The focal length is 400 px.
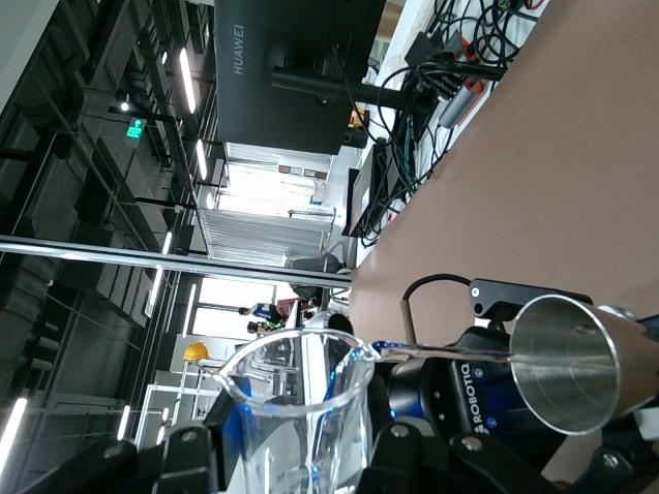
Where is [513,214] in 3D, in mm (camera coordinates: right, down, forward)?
(214, -38, 463)

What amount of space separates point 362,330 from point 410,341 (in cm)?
78.4

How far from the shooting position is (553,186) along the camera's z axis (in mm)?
400

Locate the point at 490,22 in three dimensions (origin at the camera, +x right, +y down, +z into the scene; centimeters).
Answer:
(24.7, -34.4, 60.7)

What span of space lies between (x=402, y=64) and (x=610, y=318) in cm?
107.6

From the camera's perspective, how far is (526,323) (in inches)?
6.50

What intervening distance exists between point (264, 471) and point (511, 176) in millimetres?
449

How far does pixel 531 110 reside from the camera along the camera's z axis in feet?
1.50

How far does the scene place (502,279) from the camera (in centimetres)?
46.9

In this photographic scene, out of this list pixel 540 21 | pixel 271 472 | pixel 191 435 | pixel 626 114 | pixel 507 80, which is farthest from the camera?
pixel 507 80

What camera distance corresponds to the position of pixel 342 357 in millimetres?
162

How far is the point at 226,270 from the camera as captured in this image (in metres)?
1.27

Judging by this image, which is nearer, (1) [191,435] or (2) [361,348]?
(1) [191,435]

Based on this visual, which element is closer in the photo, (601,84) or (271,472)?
(271,472)

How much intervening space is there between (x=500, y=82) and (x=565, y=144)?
0.611 ft

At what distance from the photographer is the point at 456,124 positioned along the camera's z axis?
2.254 ft

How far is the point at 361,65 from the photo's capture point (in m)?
0.84

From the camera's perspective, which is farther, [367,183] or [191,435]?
[367,183]

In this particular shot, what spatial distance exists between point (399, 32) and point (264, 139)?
0.55 metres

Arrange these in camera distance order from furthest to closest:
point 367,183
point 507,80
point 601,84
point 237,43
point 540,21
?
point 367,183, point 237,43, point 507,80, point 540,21, point 601,84

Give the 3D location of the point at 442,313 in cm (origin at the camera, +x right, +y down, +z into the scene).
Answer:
(17.4, 10.3, 61.6)

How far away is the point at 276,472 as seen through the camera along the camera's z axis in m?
0.13

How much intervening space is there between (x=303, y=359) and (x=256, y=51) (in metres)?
0.79
